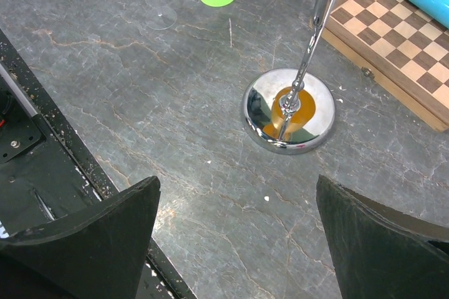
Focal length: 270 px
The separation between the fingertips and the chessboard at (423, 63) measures 17.4 inches.
